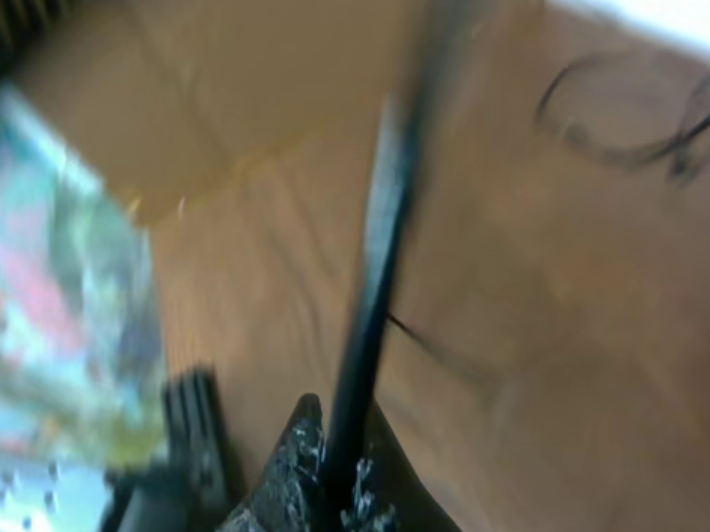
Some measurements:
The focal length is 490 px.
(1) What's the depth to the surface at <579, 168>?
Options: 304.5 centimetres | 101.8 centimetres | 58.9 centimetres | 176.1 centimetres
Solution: 58.9 centimetres
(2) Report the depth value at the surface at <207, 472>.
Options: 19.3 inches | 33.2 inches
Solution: 19.3 inches
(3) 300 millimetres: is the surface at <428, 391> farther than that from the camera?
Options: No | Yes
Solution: Yes
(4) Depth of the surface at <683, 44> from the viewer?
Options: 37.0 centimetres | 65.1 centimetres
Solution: 65.1 centimetres
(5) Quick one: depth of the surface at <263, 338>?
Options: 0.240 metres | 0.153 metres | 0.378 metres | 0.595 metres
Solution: 0.595 metres
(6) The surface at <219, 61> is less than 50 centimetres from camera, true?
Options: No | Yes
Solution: No
